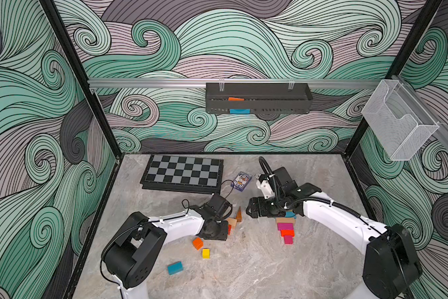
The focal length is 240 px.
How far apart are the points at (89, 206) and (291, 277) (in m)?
0.853
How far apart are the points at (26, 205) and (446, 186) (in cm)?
124.5
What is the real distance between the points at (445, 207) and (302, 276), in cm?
49.1
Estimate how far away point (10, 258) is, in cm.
64.2
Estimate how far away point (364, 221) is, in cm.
50.6
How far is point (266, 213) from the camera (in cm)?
77.9
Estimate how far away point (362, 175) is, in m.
1.157
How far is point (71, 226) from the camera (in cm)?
90.3
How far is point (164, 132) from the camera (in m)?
1.201
